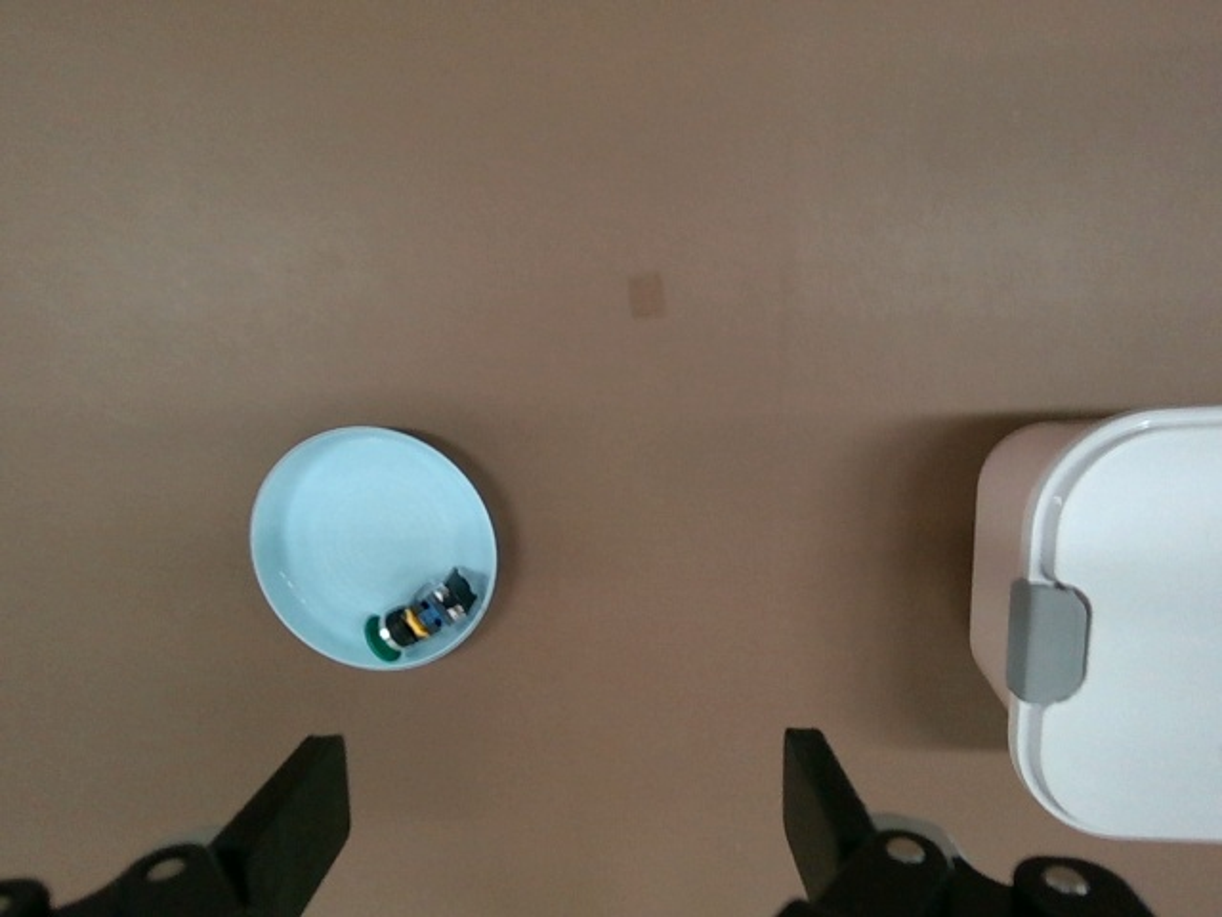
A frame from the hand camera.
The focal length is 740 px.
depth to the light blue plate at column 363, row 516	55 cm
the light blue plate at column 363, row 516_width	18 cm
